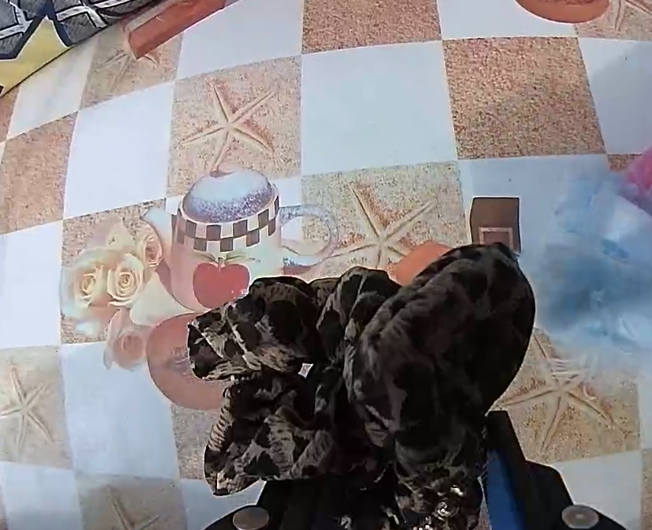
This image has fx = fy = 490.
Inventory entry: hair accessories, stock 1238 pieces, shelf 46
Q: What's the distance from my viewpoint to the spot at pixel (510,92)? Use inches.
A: 7.5in.
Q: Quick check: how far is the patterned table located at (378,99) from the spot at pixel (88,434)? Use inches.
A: 8.1in.
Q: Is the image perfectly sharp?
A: No, it's somewhat soft
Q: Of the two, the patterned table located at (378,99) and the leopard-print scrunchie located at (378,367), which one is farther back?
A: The patterned table.
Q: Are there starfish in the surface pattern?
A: Yes, several starfish
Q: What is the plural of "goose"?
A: Geese
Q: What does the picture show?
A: A dark, animal-print piece of gathered fabric is at the gripper, above a checkered surface printed with starfish, roses and a teapot-like design, with something fluffy and blue to the right.
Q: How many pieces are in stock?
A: There are 1238 pieces in stock.
